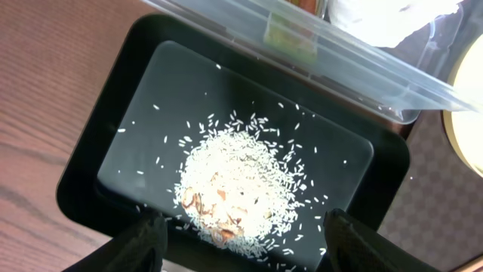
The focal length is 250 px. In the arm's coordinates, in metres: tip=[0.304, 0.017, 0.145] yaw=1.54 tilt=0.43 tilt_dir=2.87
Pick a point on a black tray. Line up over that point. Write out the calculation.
Black tray: at (344, 135)
Going straight down, the gripper lands at: (226, 164)
Error right in the image ≈ 0.122 m
Error up in the image ≈ 0.029 m
Image right, in the arm's axes = (cos(yaw), sin(yaw)) = (cos(1.54), sin(1.54)) = (0.031, 1.000)
Image up, in the arm's axes = (-sin(yaw), cos(yaw)) = (-1.000, 0.031)
Move = error right × image right + error up × image up = 0.122 × (0.031, 1.000) + 0.029 × (-1.000, 0.031) = (-0.025, 0.123) m
Goal = tip + move = (0.304, 0.017) + (-0.025, 0.123) = (0.279, 0.140) m
Length of the move = √((-0.025)² + 0.123²) = 0.126 m
Lined up before moving (within 0.02 m)? 0.126 ≥ 0.02, so no
